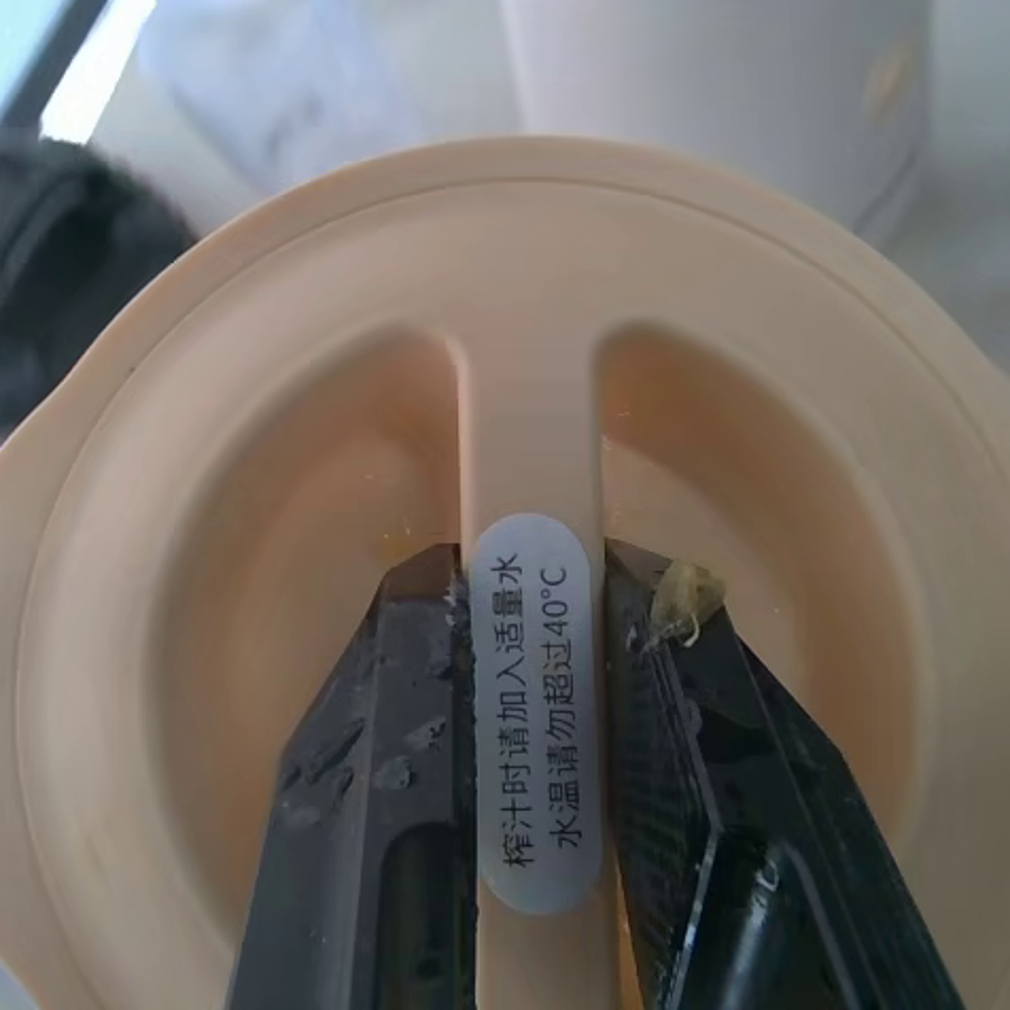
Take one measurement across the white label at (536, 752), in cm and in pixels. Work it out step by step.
True size ≈ 4.0 cm
Edge pixels: (529, 514), (542, 912)
Size in pixels = √((542 − 529)² + (912 − 514)²) = 398 px
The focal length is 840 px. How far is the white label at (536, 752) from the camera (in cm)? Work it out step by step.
Depth = focal length × true size ÷ size in pixels = 840 × 4.0 ÷ 398 = 8.4 cm
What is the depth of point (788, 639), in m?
0.108
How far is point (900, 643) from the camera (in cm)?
9.3
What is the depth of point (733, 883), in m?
0.060
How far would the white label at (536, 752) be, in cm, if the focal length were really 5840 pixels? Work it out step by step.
Depth = focal length × true size ÷ size in pixels = 5840 × 4.0 ÷ 398 = 58.7 cm
